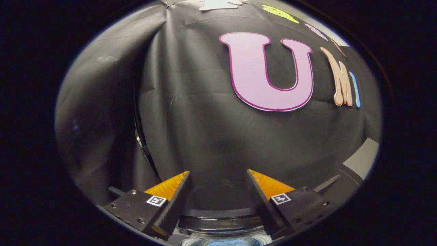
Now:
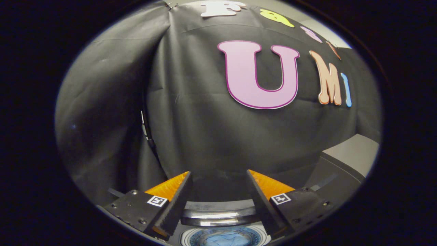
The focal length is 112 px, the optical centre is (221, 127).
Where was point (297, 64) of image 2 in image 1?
[311, 60]
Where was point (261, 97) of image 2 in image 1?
[273, 97]
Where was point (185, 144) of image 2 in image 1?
[184, 152]
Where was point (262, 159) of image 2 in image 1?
[270, 167]
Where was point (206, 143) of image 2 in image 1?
[208, 151]
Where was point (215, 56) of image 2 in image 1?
[217, 50]
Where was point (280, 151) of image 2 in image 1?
[290, 158]
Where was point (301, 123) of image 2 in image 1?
[315, 127]
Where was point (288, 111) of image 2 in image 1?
[302, 114]
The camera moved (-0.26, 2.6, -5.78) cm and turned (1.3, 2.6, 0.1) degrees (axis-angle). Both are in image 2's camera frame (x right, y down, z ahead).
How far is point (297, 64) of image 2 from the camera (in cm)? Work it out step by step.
Same point in image 1: (311, 60)
Lens distortion: too large to triangulate
Depth: about 29.8 cm
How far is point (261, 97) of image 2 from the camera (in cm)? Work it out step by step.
Same point in image 1: (273, 97)
Lens distortion: too large to triangulate
Depth: about 34.8 cm
